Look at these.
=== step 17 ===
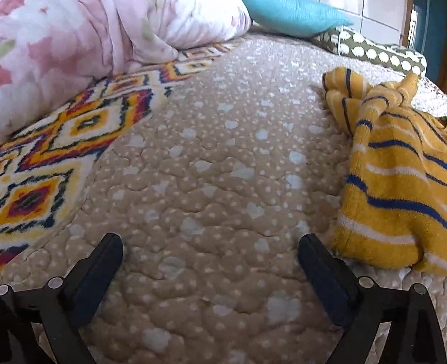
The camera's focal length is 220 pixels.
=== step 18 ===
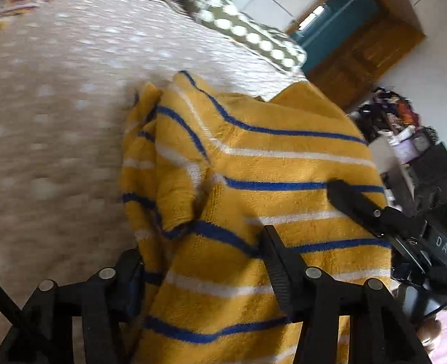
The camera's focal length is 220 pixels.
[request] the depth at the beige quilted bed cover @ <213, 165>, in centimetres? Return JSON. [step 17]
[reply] {"value_cm": 15.6}
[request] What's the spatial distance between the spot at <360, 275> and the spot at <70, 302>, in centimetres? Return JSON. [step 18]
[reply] {"value_cm": 15.5}
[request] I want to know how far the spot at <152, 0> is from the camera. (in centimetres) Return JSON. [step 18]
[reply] {"value_cm": 39.7}
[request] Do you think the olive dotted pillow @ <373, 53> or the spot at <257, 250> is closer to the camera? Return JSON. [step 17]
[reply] {"value": "spot at <257, 250>"}
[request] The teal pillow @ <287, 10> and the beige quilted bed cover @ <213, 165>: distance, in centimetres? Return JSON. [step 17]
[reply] {"value_cm": 68.0}
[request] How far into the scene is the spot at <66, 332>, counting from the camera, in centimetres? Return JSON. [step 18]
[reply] {"value_cm": 4.9}
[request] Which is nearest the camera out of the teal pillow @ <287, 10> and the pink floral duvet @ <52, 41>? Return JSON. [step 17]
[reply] {"value": "pink floral duvet"}
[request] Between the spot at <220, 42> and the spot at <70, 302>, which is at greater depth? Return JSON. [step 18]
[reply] {"value": "spot at <220, 42>"}
